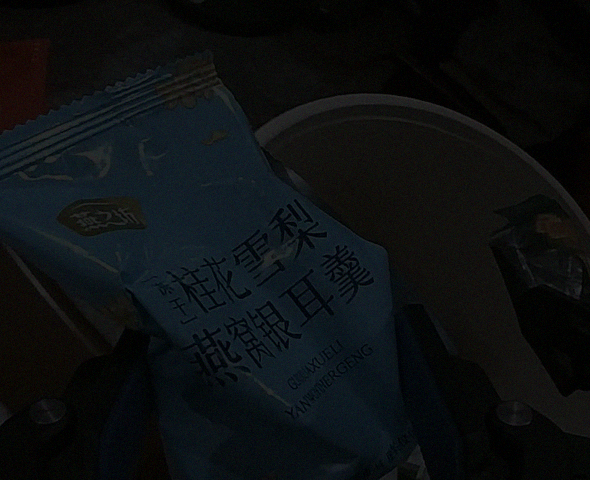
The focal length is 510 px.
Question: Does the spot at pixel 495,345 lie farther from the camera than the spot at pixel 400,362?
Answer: Yes.

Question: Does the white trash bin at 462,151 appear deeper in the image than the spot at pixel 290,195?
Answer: Yes.

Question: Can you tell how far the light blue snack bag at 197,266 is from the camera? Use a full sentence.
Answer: The camera is separated from the light blue snack bag at 197,266 by 10.5 centimeters.

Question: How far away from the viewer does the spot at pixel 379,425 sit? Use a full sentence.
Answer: The camera sees the spot at pixel 379,425 at a depth of 11.1 centimeters.

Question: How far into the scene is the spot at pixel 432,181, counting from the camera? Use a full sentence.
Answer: The spot at pixel 432,181 is at a depth of 35.1 centimeters.

